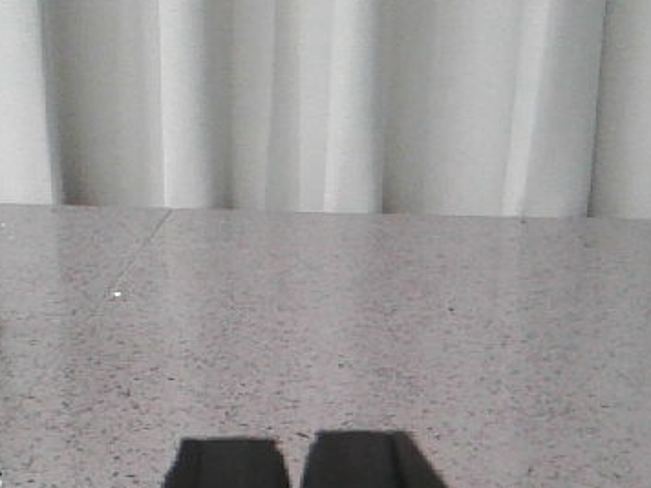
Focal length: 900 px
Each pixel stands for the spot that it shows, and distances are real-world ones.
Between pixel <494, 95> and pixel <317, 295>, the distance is 27.0 centimeters.
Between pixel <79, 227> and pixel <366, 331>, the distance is 27.8 centimeters.
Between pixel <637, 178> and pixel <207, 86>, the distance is 34.6 centimeters.
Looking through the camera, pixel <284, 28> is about 70.6 centimeters away.
